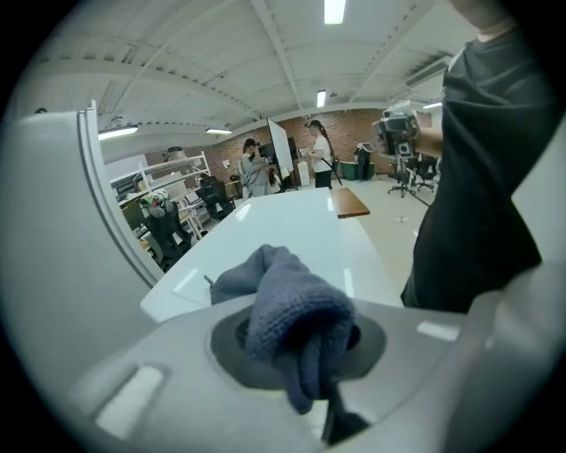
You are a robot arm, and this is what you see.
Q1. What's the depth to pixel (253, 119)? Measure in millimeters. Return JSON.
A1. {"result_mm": 4004}

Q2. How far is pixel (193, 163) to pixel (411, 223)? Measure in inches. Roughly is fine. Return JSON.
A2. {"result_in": 214}

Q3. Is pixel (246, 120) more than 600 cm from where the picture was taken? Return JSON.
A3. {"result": false}

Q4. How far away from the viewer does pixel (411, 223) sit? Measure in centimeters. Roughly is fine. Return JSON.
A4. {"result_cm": 157}

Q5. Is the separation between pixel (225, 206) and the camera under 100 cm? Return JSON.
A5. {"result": false}

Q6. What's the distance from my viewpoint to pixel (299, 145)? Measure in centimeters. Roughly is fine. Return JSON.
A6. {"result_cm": 422}

